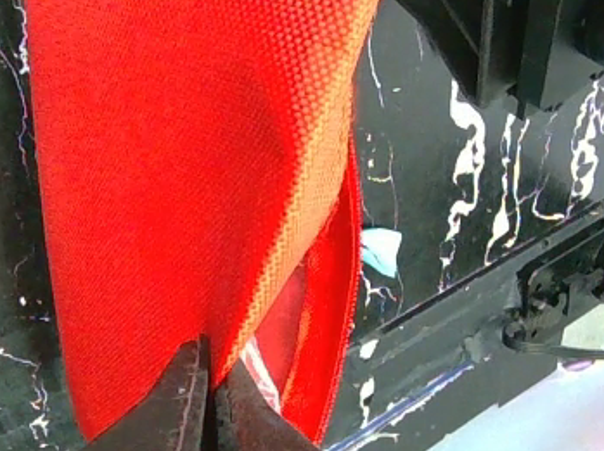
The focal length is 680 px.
When point (383,337) and the red pouch located at (198,113) are compared by distance to the camera, the closer is the red pouch located at (198,113).
The photo places point (487,147) at a depth of 39.1 cm.
Between point (286,133) and the red pouch located at (198,113), the distance is 2.3 cm.
